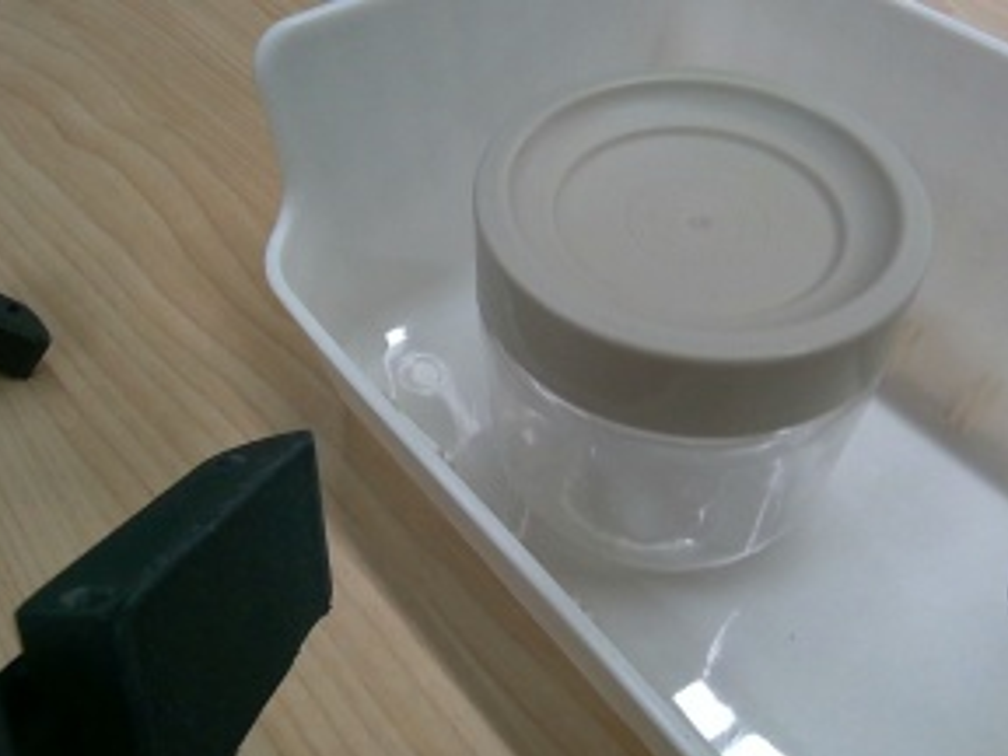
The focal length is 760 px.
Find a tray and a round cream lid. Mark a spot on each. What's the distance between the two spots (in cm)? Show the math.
Tray: at (827, 673), depth ≈ 17.1 cm
Round cream lid: at (701, 215), depth ≈ 13.8 cm
Difference across the image ≈ 10.0 cm
Depth difference = 17.1 - 13.8 = 3.3 cm
Total distance = sqrt(difference across the image^2 + depth difference^2) = sqrt(10.0^2 + 3.3^2) = 10.5 cm
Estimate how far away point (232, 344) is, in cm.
22.6
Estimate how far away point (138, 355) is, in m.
0.223
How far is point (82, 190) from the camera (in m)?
0.265
